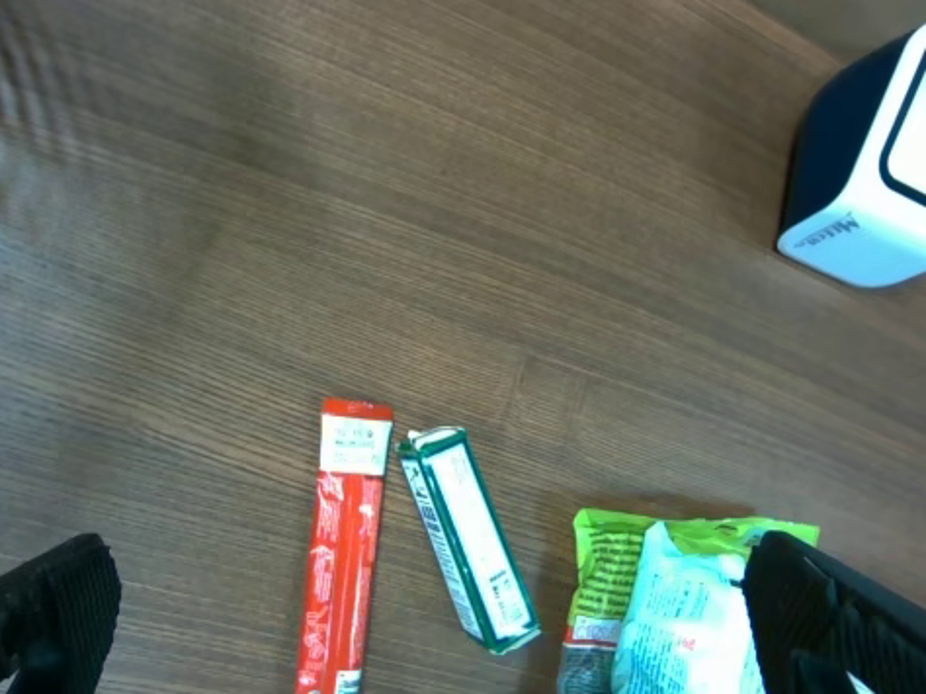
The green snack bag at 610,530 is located 24 centimetres from the end effector's fingertips.
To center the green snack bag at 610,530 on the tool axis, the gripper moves 9 centimetres to the right and 14 centimetres down.
